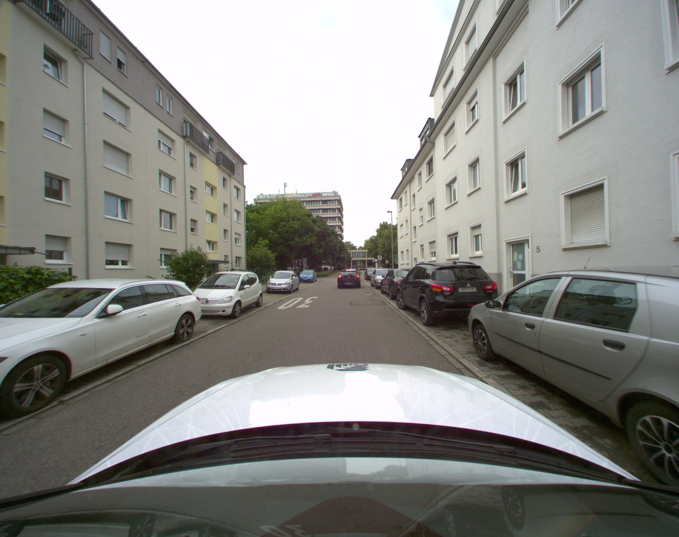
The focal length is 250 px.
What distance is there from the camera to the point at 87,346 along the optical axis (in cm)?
364

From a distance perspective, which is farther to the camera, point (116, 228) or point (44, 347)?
point (116, 228)

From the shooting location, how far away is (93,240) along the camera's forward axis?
13054mm

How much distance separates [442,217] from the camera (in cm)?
1619

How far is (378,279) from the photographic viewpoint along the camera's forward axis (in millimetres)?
17525

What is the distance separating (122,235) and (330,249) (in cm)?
3962

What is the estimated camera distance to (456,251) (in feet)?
48.9

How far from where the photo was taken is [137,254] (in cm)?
1579

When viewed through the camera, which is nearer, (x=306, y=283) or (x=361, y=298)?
(x=361, y=298)

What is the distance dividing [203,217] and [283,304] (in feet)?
53.5

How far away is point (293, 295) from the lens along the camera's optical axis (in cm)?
1598

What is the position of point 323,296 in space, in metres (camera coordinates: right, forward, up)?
(-1.16, 14.17, -1.62)

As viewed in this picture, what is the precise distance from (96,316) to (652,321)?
6387mm

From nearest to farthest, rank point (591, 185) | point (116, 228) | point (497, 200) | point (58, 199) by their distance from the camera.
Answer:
point (591, 185) < point (497, 200) < point (58, 199) < point (116, 228)

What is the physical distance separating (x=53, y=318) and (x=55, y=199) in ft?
43.3

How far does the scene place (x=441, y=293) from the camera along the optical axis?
6114 millimetres

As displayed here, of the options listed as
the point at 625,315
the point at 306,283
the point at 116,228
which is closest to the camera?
the point at 625,315

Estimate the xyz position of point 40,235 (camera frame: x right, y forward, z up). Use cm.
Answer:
(-1291, 1079, 131)

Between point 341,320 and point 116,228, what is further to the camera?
point 116,228

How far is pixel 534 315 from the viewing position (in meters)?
2.93

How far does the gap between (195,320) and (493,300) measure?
646cm

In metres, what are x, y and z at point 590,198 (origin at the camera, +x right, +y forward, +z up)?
(6.32, 6.52, 1.73)

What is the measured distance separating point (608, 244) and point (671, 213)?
1.26 metres
